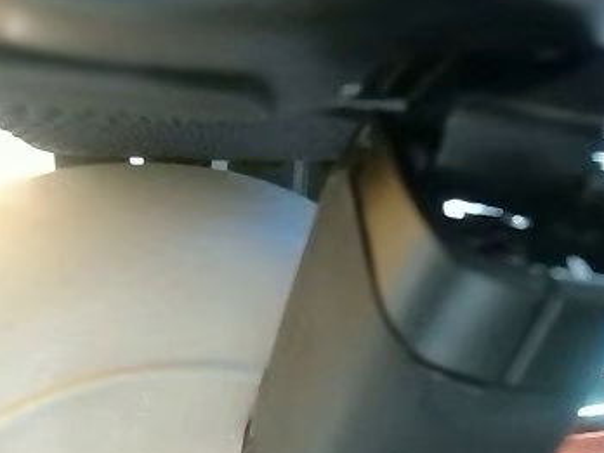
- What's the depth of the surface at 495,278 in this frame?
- About 5 centimeters
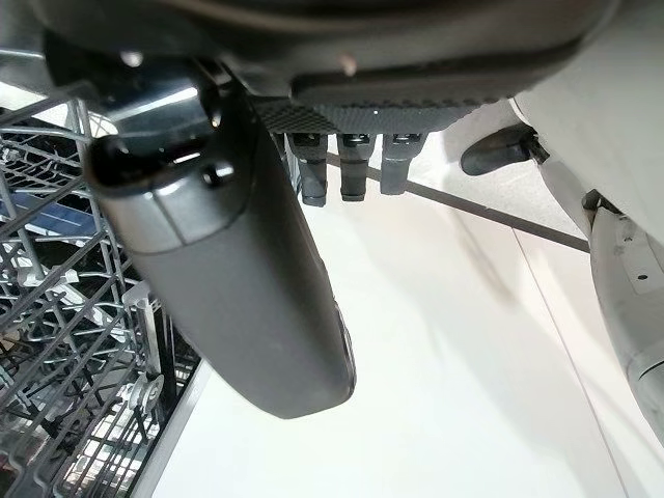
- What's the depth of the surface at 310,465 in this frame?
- About 27 centimeters
